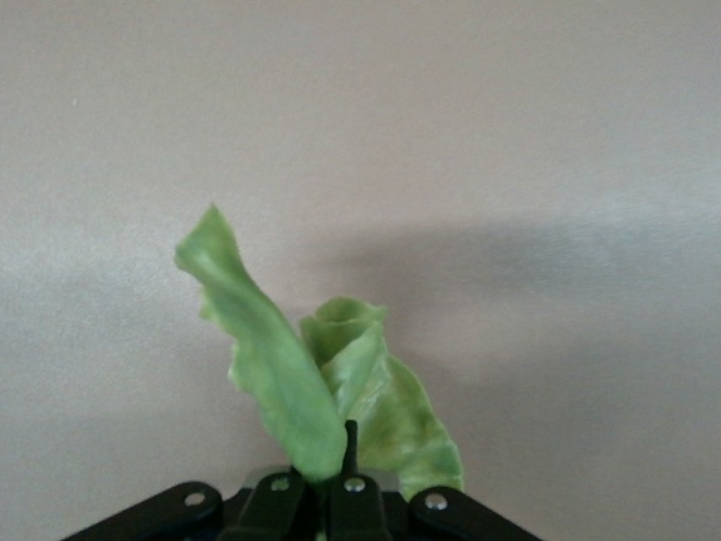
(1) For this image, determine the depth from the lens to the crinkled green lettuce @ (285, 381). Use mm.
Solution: 118 mm
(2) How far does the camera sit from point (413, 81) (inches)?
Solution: 7.8 in
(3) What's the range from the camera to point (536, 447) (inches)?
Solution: 7.9 in
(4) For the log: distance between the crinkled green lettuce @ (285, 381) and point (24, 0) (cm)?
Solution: 18.7 cm
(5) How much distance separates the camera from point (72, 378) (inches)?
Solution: 7.5 in
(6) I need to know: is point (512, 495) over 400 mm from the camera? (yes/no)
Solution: No
